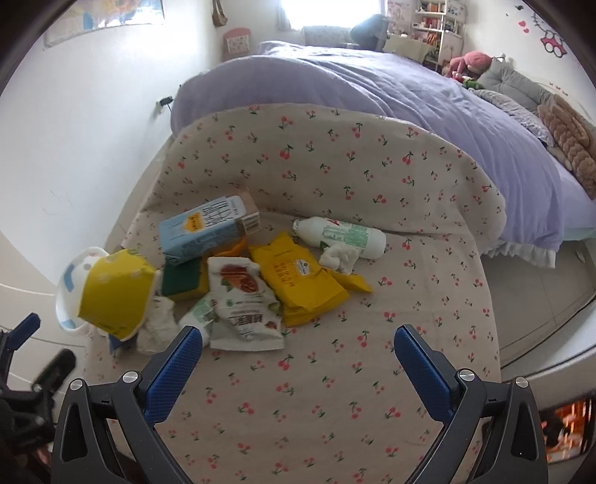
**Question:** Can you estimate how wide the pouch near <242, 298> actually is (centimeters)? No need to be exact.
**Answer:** Roughly 7 centimeters.

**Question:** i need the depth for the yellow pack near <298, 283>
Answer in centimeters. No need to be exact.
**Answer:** Roughly 25 centimeters.

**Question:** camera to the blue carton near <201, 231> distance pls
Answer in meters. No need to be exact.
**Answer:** Roughly 0.23 meters.

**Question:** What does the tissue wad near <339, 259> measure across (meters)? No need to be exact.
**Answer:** Roughly 0.04 meters.

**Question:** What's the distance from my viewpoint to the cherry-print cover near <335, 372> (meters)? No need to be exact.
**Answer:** Roughly 0.21 meters.

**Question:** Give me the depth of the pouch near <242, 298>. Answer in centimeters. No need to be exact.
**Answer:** Roughly 23 centimeters.

